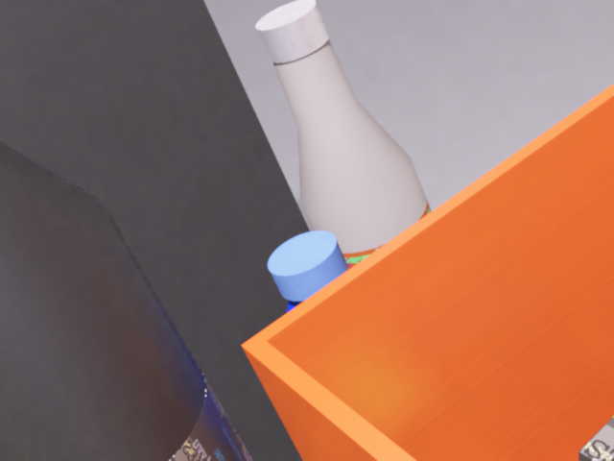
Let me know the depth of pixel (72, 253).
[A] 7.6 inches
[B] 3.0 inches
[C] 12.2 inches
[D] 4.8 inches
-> [C] 12.2 inches
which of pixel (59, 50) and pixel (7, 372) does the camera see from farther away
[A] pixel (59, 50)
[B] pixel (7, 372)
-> [A] pixel (59, 50)
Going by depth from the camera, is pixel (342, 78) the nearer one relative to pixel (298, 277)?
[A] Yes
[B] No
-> [B] No
